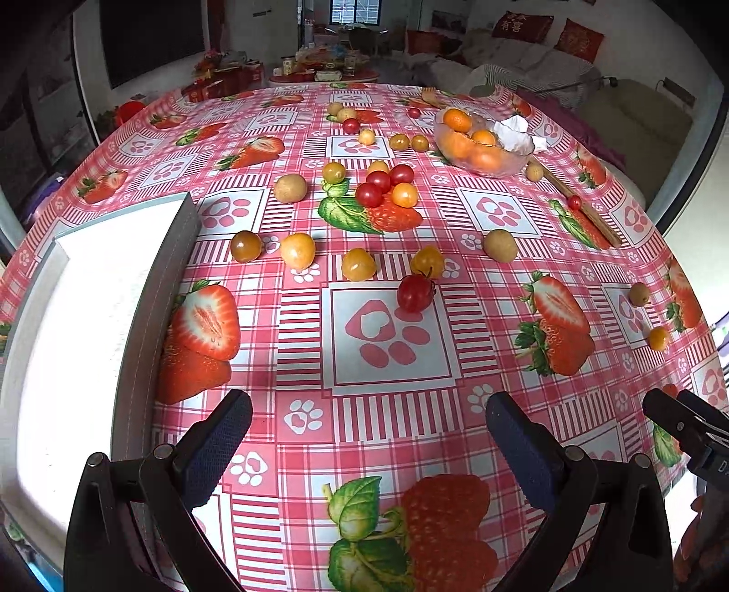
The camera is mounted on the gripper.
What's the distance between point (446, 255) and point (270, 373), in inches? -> ~5.7 inches.
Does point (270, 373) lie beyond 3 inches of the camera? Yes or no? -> Yes.
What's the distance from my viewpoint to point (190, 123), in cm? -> ~36.6 centimeters.
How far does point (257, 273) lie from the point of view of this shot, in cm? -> ~18.0 centimeters.
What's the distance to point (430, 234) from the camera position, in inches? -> ~8.2 inches.
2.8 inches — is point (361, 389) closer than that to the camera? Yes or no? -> No.
